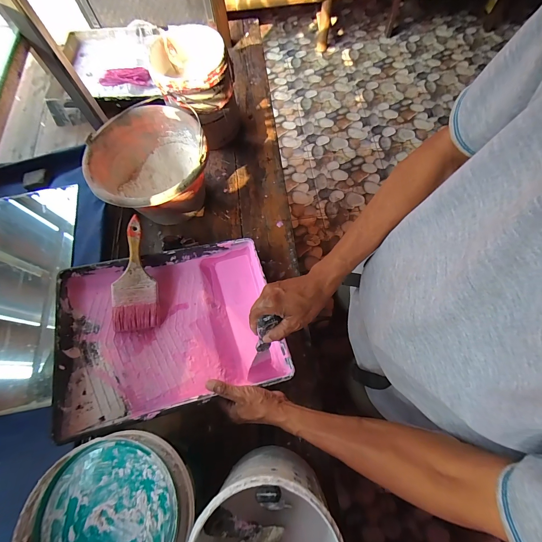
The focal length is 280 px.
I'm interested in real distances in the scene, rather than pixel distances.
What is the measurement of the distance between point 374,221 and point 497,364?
0.200 m

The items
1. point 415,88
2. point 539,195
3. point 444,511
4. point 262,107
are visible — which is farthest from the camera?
point 415,88

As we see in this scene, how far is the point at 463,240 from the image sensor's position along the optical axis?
0.788 feet

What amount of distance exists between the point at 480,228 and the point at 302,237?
1286 mm

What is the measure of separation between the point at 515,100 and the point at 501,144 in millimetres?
66

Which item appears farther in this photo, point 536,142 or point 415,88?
point 415,88

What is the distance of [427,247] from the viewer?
28.3 centimetres

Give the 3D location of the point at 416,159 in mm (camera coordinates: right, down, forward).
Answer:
(178, -137, 341)

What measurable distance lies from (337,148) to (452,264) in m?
1.650

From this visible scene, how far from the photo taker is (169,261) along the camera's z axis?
1.842 feet

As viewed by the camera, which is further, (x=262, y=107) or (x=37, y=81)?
(x=37, y=81)

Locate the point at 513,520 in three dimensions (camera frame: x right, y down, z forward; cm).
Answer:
(17.1, 17.6, 19.7)

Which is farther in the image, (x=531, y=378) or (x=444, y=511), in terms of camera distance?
(x=444, y=511)

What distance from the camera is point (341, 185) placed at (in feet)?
5.260

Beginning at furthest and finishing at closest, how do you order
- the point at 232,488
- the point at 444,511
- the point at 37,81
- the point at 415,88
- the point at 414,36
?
the point at 414,36 > the point at 415,88 > the point at 37,81 > the point at 232,488 > the point at 444,511

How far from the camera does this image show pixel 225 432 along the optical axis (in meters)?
0.528

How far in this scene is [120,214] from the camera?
627 mm

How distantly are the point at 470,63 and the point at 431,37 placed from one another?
360 mm

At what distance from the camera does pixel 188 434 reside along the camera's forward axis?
50.7 cm

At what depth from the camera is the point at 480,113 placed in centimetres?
26.8

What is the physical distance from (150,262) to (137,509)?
0.379 meters

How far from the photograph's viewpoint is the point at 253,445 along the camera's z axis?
52.1cm

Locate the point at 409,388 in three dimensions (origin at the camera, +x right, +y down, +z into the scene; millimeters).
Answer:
(169, 143, 340)
